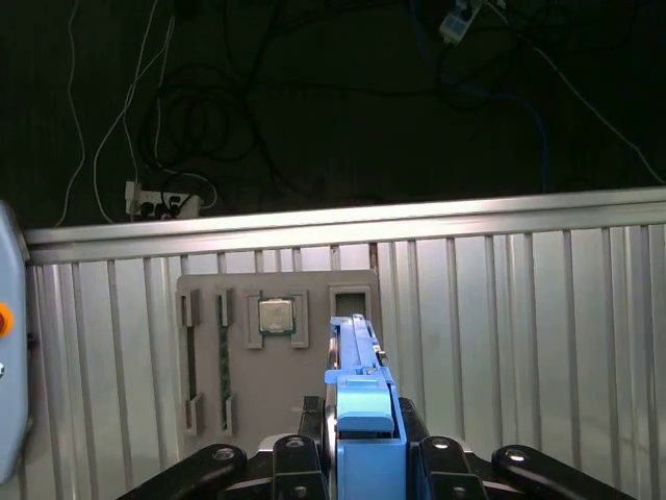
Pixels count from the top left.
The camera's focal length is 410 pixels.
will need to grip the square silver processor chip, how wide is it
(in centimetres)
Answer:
3.4
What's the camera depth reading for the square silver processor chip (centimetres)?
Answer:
41.2
